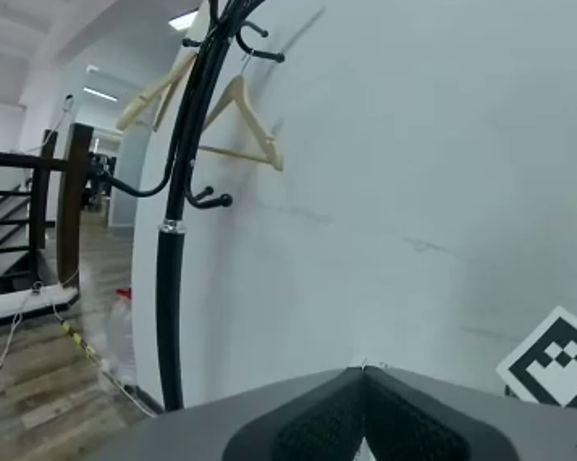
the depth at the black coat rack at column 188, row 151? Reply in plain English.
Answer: Measured from the camera, the black coat rack at column 188, row 151 is 17.7 inches away.
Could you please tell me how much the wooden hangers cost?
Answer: I can't tell their price from a photo.
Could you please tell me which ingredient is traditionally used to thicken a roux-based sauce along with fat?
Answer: Wheat flour
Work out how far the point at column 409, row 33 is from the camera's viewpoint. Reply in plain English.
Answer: Relative to the camera, the point at column 409, row 33 sits at a depth of 18.1 inches.
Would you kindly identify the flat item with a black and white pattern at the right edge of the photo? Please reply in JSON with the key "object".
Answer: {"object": "fiducial marker"}
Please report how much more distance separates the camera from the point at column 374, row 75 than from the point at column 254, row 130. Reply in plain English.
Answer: Along the optical axis, the point at column 374, row 75 is offset behind the point at column 254, row 130 by 4.9 inches.
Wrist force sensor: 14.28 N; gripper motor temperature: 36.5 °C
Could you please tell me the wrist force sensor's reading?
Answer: The wrist force sensor reads 14.28 N.
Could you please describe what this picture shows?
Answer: It shows an indoor space with a white wall, a black stand holding wooden hangers, a wood-look floor leading to a railing and stairs on the left, and dark gripper fingers at the bottom.
